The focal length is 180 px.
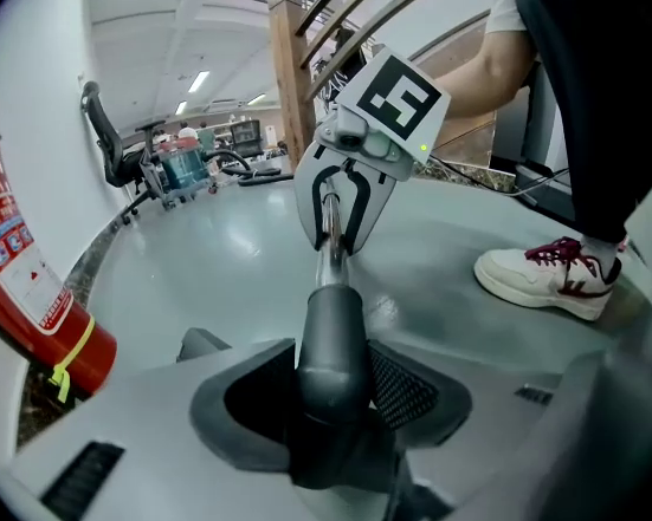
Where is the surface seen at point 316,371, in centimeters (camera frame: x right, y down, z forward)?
(-0.5, 5.4, 7.8)

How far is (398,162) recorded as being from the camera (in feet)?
0.533

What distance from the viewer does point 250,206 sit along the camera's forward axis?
0.695m

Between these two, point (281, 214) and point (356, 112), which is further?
point (281, 214)

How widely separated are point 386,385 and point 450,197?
731mm

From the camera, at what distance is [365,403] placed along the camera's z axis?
72 mm

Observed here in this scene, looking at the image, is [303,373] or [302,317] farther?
[302,317]

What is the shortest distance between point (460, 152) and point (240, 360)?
3.352ft

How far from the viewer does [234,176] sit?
1.371 meters

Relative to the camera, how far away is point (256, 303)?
27.6 centimetres

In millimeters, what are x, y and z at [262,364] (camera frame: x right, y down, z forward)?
(-25, 41, 62)

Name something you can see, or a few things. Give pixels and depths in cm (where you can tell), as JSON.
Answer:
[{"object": "chrome wand", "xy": [331, 261], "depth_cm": 14.4}, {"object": "white shoe", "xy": [549, 279]}, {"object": "dark nozzle", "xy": [331, 342], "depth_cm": 9.4}, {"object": "red fire extinguisher", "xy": [17, 275]}]

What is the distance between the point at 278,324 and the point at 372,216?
0.189m

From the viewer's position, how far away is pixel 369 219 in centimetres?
19.3

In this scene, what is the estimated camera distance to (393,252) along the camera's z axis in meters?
0.349

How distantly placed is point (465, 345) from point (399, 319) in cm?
9.4

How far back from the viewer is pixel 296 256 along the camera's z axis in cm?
36.7
